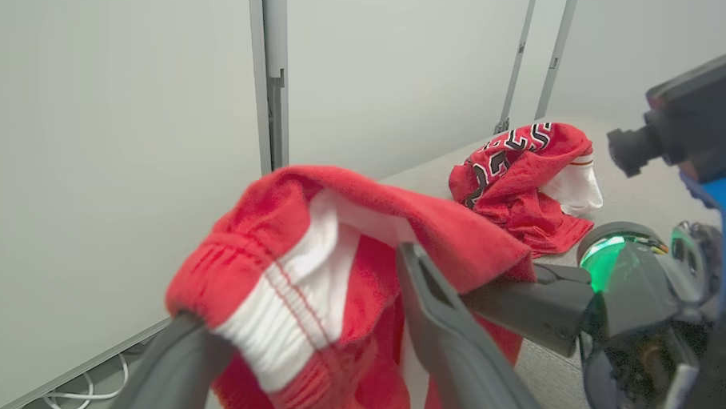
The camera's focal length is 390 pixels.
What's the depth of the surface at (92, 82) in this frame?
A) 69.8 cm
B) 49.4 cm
B
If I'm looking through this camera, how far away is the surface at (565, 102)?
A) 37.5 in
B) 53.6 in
B
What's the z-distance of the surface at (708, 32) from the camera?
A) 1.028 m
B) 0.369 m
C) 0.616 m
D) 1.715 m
A
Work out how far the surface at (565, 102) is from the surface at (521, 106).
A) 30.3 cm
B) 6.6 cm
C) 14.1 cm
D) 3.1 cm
C
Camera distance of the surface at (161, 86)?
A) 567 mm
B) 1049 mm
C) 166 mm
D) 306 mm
A
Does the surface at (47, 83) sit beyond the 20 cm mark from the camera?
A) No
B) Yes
B
